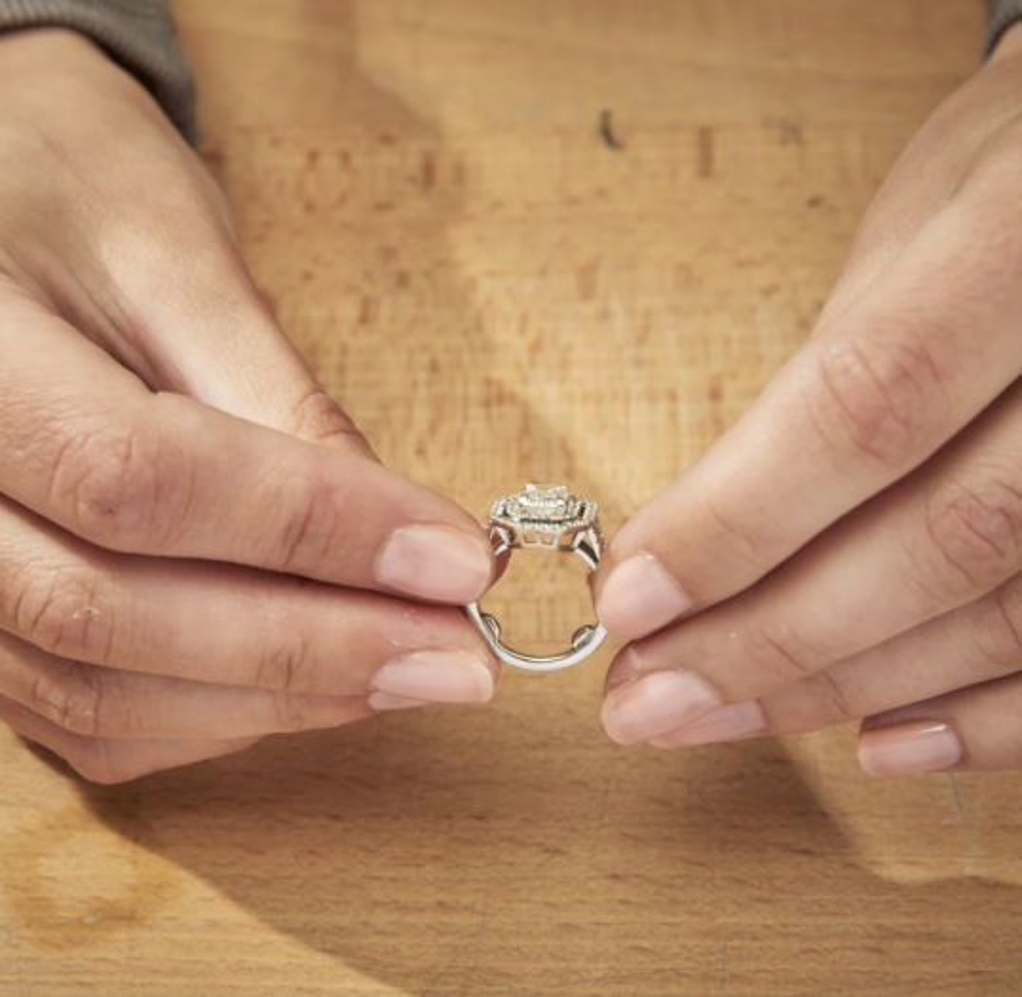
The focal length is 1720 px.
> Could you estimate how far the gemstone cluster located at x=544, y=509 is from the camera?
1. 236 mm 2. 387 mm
1.
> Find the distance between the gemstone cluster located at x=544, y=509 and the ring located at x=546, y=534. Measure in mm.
4 mm
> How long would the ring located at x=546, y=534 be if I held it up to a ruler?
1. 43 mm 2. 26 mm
2.
